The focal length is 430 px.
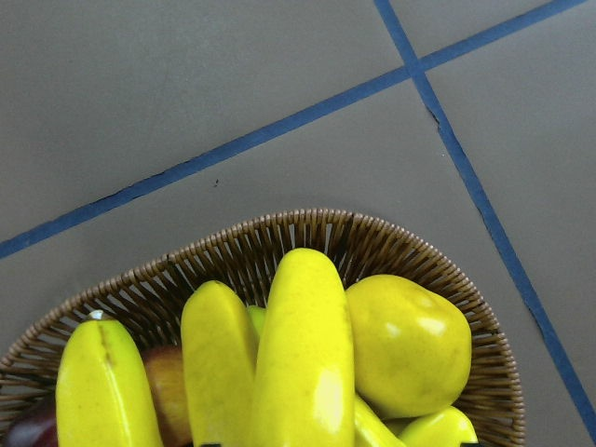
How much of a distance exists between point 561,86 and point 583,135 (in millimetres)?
38

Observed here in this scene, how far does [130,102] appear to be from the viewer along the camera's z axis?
29.3cm

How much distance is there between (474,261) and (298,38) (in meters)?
0.195

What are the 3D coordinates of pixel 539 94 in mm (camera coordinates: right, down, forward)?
(169, -90, 302)

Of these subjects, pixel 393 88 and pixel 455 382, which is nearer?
pixel 455 382

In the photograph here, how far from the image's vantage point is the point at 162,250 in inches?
11.16

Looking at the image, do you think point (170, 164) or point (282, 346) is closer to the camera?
point (282, 346)

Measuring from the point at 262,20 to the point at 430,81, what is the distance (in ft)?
0.412

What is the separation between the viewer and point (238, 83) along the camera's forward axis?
29.7 cm

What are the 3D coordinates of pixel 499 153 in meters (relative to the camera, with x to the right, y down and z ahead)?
(0.138, -0.048, 0.297)

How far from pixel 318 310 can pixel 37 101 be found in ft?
0.801

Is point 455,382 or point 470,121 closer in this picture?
point 455,382

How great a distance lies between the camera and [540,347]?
28.5 centimetres

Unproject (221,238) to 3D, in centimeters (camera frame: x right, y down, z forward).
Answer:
(-4.4, 0.9, 24.0)

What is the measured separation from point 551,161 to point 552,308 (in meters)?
0.101

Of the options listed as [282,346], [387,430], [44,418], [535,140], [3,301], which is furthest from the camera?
[535,140]

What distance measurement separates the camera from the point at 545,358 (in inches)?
11.19

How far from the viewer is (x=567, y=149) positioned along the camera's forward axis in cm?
29.9

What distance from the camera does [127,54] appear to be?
0.973 feet

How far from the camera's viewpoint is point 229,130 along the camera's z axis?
29.3cm

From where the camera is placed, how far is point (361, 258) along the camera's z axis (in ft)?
0.873

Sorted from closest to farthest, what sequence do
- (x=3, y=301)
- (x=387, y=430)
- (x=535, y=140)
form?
1. (x=387, y=430)
2. (x=3, y=301)
3. (x=535, y=140)

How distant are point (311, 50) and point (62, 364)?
242mm
